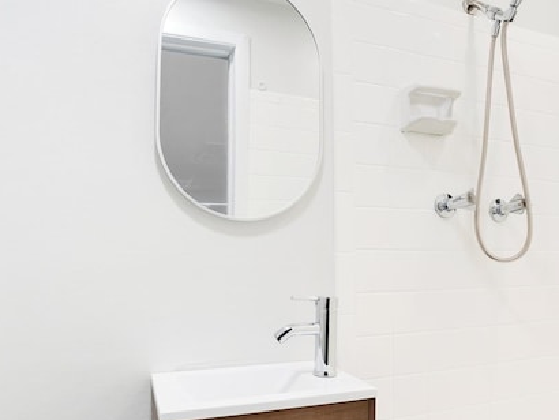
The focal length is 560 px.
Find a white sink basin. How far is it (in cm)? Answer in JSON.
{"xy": [248, 392], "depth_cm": 112.9}
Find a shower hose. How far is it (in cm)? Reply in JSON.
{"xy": [516, 150], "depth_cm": 137.9}
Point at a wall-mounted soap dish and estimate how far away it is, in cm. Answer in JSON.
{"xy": [430, 109], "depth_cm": 129.8}
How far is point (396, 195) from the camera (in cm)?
133.2
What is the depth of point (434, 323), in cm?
137.2
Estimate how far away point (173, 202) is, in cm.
116.7
